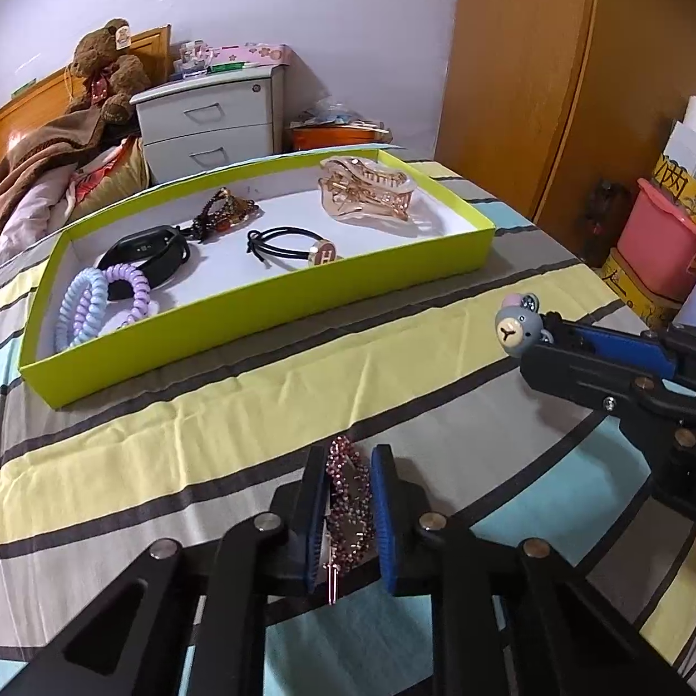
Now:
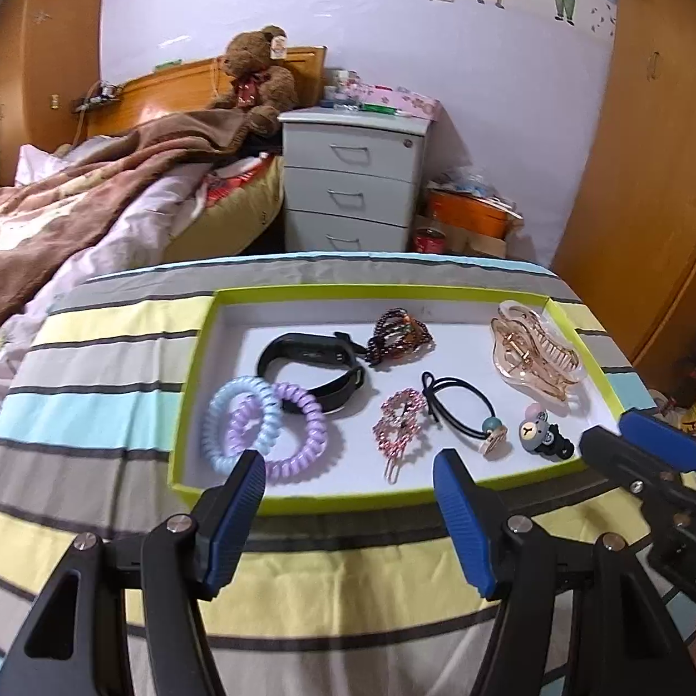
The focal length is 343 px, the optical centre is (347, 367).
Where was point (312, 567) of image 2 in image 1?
[153, 420]
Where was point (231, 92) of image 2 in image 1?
[85, 93]
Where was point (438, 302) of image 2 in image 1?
[261, 178]
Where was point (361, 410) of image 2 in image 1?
[190, 275]
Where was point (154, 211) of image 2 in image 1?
[29, 218]
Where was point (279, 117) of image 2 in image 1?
[131, 100]
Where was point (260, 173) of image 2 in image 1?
[123, 158]
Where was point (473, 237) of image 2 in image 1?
hidden
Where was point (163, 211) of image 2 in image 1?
[37, 216]
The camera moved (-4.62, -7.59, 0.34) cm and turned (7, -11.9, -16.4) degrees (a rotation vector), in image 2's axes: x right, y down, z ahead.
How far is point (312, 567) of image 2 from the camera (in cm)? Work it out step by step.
Same point in image 1: (153, 420)
Lens distortion: too large to triangulate
Depth ≈ 14.2 cm
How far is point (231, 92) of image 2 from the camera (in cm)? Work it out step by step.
Same point in image 1: (85, 93)
Lens distortion: too large to triangulate
Depth ≈ 82.1 cm
